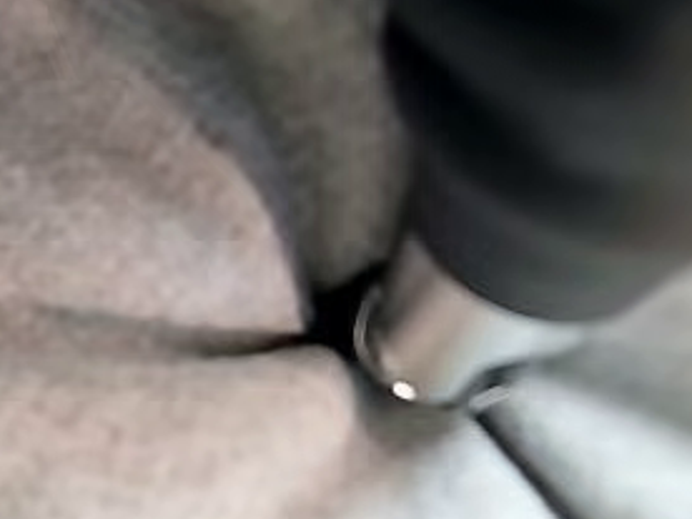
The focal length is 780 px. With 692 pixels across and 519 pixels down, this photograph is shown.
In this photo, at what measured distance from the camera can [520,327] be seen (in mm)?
81

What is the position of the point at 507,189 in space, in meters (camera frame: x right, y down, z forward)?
(0.015, -0.007, 0.076)

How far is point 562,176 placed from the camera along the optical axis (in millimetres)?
72

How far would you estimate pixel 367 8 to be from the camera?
0.073 metres

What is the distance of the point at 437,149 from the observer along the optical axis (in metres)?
0.076

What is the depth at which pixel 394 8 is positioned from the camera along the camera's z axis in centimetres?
6.6

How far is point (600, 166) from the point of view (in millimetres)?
70

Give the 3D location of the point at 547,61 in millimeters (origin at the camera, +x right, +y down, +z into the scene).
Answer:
(16, -16, 62)

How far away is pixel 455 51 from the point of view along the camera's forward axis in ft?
0.212

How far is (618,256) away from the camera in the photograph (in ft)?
0.263

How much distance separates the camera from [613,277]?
8.4cm

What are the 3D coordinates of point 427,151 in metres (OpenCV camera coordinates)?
(0.008, -0.011, 0.077)
